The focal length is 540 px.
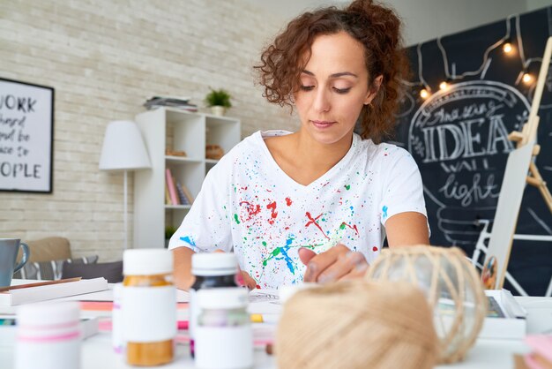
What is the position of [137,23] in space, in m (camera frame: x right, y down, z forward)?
(-1.09, -1.26, 4.19)

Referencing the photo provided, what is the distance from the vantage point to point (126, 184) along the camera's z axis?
388 cm

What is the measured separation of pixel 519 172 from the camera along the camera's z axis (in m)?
2.87

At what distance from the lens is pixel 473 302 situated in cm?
56

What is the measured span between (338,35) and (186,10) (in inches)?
136

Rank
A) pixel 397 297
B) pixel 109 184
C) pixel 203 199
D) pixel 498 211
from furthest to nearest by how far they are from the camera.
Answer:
1. pixel 109 184
2. pixel 498 211
3. pixel 203 199
4. pixel 397 297

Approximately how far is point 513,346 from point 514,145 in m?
3.97

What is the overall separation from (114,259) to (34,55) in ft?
5.05

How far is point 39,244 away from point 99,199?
68cm

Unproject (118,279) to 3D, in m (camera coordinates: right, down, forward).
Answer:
(-0.85, 0.51, 2.88)

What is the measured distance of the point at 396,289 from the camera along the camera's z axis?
1.47 ft

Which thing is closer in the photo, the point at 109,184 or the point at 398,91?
the point at 398,91

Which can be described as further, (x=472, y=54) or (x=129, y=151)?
(x=472, y=54)

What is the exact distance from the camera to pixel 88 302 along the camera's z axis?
98cm

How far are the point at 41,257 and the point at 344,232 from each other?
95.7 inches

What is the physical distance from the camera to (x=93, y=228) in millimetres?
3859

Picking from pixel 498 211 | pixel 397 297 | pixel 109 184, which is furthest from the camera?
pixel 109 184

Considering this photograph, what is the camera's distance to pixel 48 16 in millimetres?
3662

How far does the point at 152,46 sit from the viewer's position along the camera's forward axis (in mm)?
4285

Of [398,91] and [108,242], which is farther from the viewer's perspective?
[108,242]

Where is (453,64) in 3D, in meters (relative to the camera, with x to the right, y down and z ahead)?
(1.57, -1.06, 4.73)

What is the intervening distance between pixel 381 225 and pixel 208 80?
11.4ft

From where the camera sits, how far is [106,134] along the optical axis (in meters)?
3.77
